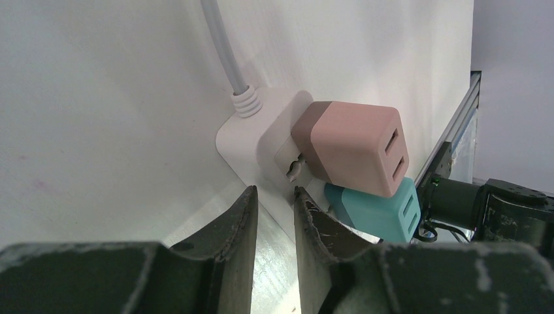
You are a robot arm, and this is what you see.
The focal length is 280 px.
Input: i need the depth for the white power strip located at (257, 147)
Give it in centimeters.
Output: Approx. 13 centimeters
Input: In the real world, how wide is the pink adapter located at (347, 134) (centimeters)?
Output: Approx. 5 centimeters
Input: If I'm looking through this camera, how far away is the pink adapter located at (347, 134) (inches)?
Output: Approx. 5 inches
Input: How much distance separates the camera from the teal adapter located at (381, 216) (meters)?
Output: Approx. 0.15 meters
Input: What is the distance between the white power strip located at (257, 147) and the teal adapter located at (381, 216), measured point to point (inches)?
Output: Approx. 3 inches
